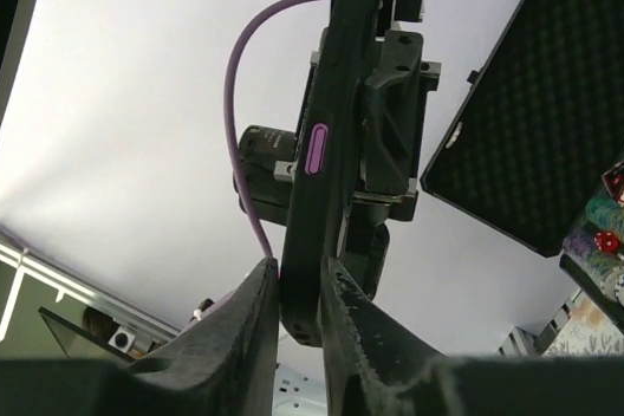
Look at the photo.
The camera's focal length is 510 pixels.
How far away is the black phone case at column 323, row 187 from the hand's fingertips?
approx. 26 millimeters
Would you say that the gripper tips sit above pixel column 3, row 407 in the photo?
yes
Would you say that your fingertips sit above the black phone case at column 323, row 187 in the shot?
no
